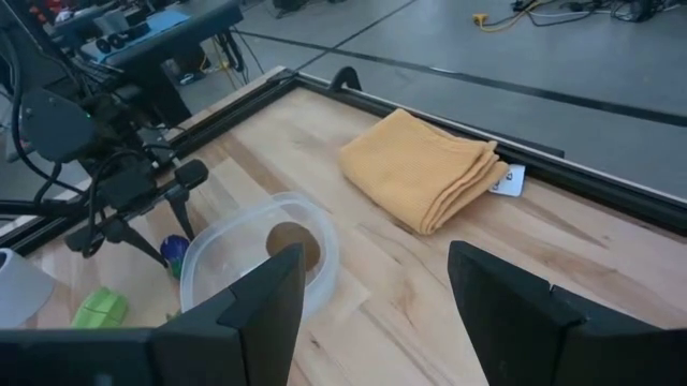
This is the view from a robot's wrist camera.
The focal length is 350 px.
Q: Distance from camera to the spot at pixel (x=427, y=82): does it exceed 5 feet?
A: yes
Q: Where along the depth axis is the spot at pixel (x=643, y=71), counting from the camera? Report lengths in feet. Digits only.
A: 6.1
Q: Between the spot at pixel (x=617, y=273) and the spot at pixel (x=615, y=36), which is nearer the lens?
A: spot at pixel (x=617, y=273)
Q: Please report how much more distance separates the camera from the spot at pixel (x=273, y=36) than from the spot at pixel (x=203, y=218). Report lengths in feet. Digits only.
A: 12.4
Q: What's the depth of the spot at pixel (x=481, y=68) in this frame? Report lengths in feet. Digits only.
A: 7.8
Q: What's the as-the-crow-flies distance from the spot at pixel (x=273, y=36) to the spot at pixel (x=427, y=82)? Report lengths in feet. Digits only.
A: 8.7
